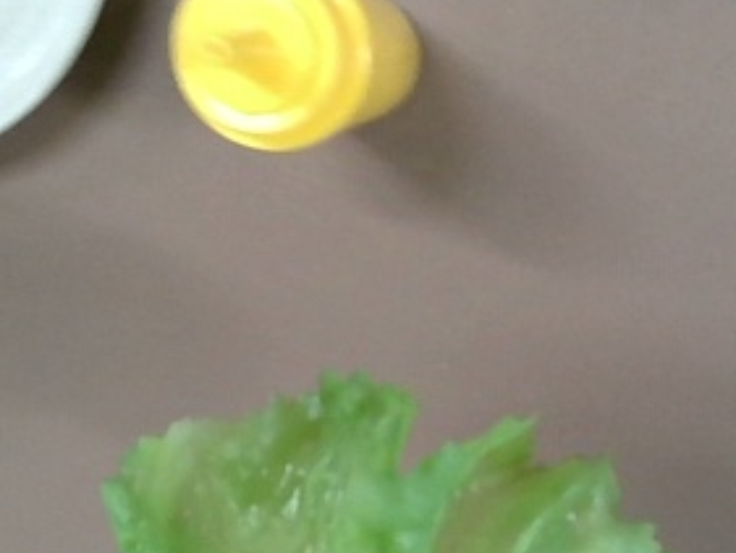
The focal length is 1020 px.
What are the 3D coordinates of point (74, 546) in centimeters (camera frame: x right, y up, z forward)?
(-12.3, -11.4, 43.2)

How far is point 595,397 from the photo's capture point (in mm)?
387

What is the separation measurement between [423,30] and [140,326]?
0.524ft

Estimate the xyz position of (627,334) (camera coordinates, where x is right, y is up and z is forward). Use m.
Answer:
(0.099, -0.022, 0.380)

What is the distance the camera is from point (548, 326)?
15.10 inches

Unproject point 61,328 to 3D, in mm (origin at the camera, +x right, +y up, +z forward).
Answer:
(-122, -21, 413)

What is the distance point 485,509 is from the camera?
0.18 m

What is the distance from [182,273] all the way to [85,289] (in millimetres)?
41

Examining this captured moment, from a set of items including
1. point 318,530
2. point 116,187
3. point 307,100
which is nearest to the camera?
point 318,530

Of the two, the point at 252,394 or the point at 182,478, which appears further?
the point at 252,394

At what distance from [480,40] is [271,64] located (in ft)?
0.52

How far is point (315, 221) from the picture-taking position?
389mm

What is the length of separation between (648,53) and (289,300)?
0.533 feet

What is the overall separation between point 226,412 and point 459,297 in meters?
0.11

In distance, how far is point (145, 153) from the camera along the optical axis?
0.39 meters

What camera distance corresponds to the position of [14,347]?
1.368ft

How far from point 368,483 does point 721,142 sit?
234 millimetres

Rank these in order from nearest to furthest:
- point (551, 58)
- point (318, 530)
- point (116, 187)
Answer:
point (318, 530) → point (551, 58) → point (116, 187)

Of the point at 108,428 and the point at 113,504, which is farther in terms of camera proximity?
the point at 108,428

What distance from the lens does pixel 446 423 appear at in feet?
1.30

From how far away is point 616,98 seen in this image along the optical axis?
1.196 feet

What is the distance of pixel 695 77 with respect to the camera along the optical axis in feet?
1.18
